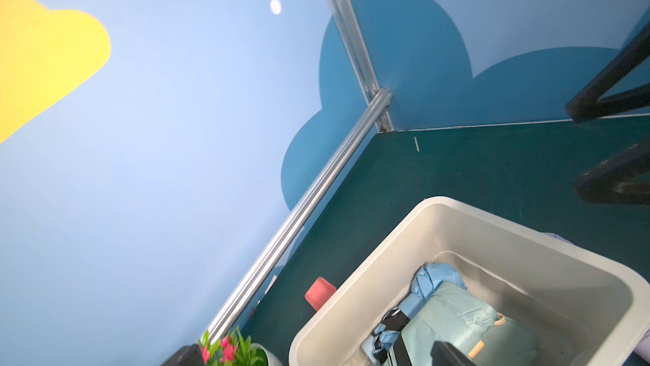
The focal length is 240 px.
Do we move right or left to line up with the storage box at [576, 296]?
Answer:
Right.
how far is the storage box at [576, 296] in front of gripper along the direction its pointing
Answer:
120 mm.
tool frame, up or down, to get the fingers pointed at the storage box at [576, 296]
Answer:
Down.
